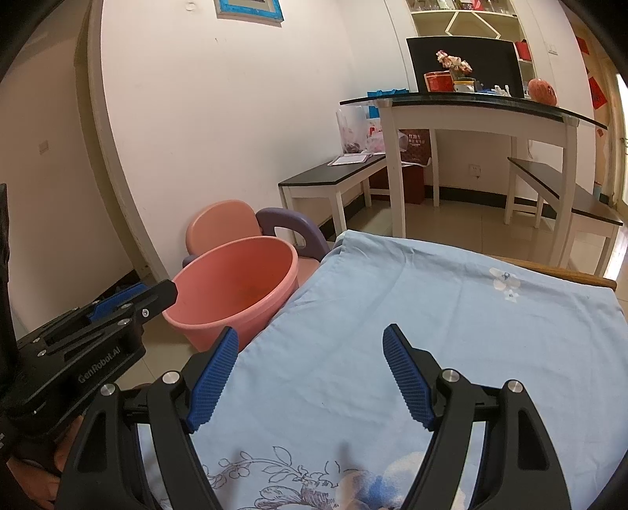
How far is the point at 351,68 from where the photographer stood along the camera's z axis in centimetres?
136.8

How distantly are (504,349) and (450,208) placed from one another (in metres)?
1.640

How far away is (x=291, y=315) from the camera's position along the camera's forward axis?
0.909 feet

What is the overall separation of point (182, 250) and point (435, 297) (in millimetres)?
794

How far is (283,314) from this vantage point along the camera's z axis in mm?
279

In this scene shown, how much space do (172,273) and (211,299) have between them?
43.8cm

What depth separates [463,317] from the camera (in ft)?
0.751

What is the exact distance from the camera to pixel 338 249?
37.2 cm

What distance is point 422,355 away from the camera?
0.281ft

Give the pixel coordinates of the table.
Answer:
(565, 273)

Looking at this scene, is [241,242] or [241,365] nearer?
[241,365]

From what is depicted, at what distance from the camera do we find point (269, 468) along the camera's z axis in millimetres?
142

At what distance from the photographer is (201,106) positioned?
0.678 metres

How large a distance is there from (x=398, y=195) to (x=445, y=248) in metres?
0.498

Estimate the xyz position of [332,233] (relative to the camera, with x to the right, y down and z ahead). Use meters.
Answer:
(0.130, -0.213, 1.540)

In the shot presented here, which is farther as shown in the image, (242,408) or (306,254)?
(306,254)

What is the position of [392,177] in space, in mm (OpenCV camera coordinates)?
(263, -294, 728)

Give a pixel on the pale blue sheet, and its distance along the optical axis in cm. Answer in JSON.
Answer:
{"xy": [451, 322], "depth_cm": 22.8}
